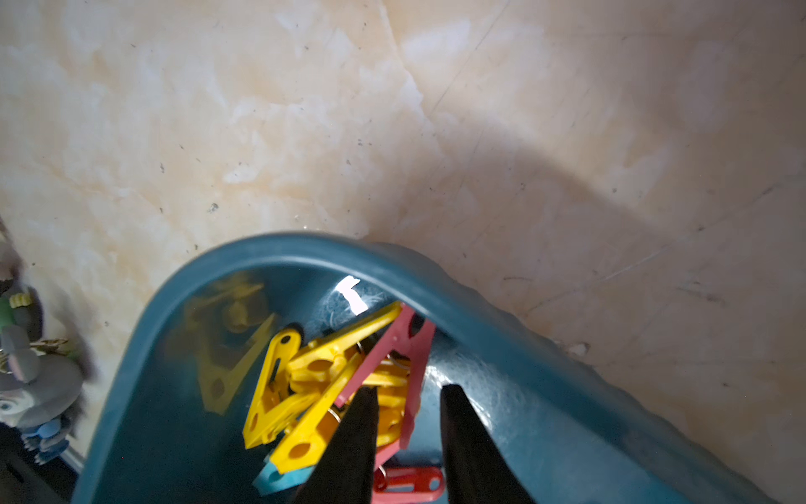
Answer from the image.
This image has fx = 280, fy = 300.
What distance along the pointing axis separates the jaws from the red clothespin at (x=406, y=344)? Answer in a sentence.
The forward offset of the red clothespin at (x=406, y=344) from the gripper's fingertips along the gripper's pointing direction is 1.3 cm.
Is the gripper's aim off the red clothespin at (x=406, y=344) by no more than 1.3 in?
Yes
